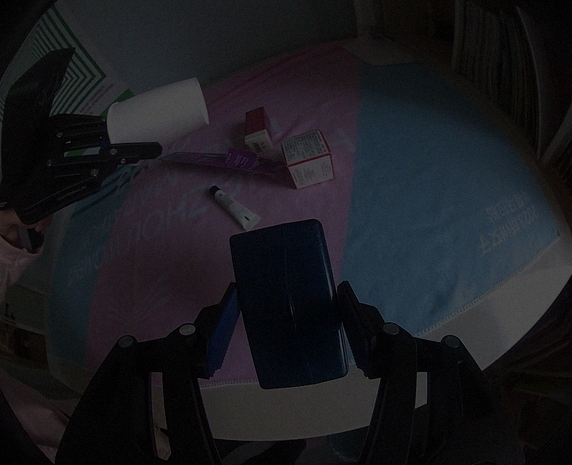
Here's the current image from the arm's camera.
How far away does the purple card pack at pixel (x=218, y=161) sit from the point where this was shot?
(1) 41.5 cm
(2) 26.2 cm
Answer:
2
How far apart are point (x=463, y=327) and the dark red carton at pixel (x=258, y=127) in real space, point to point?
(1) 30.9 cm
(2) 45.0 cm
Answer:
1
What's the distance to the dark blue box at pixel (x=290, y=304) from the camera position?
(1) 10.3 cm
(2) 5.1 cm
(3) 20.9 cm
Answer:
1
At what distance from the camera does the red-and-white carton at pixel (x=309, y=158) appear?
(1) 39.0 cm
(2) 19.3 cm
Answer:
2
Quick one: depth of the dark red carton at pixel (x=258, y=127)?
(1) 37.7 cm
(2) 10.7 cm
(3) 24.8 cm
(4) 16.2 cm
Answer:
3
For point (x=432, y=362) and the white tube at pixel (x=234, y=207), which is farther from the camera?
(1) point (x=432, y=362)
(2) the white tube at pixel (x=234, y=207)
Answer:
2
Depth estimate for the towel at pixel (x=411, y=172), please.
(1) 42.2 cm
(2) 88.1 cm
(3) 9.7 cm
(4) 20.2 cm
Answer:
4
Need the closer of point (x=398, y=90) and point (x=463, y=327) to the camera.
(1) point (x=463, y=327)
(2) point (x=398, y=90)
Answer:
1
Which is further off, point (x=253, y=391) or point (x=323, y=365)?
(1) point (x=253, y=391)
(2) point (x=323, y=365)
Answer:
1
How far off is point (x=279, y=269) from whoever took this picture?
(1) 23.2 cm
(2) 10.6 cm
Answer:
2
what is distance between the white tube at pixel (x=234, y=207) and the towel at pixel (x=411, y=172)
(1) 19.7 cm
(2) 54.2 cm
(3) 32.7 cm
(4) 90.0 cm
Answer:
1
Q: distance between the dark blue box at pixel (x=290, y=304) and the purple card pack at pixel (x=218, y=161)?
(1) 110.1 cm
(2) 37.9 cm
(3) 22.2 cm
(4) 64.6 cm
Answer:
3
